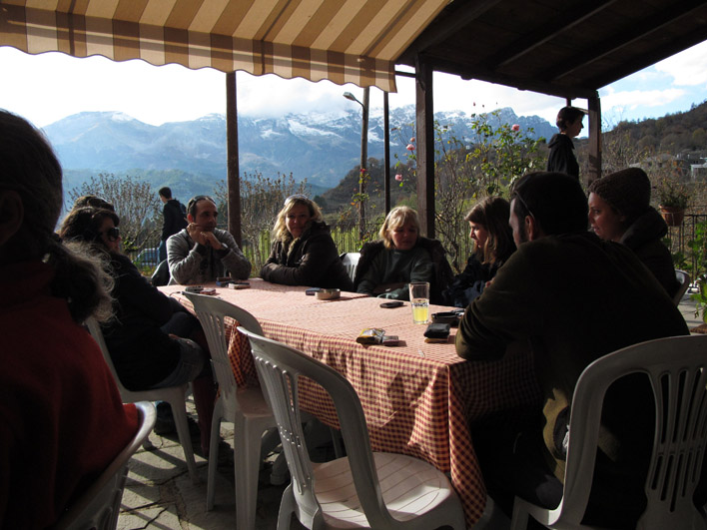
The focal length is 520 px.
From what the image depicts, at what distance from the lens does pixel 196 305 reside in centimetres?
222

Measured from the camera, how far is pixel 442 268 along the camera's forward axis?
12.4 ft

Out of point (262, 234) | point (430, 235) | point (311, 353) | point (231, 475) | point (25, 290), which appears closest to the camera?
point (25, 290)

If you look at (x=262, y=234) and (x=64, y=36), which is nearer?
(x=64, y=36)

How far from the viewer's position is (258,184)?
10.2 m

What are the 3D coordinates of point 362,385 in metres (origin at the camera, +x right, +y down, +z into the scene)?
(0.03, 0.41, 1.76)

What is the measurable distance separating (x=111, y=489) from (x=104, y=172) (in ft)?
46.9

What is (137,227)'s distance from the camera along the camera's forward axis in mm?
13208

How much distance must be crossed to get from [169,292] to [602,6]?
450cm

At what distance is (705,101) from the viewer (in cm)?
2790

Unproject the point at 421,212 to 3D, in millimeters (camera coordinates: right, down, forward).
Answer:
(673, -520, 5101)

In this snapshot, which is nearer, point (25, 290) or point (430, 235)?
point (25, 290)

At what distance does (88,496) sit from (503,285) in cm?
108

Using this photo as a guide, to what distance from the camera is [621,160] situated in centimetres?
1519

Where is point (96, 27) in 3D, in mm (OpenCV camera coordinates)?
(-1744, -1612, 3519)

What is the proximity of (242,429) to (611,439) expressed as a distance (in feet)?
4.43

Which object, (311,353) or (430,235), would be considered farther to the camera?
(430,235)

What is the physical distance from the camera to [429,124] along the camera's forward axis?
4.98 metres

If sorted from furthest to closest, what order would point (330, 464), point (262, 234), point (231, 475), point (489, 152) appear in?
1. point (262, 234)
2. point (489, 152)
3. point (231, 475)
4. point (330, 464)

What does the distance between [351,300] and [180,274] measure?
1.50 metres

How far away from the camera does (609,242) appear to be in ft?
4.99

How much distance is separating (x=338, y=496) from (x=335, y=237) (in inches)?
315

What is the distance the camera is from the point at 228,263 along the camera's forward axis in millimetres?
3962
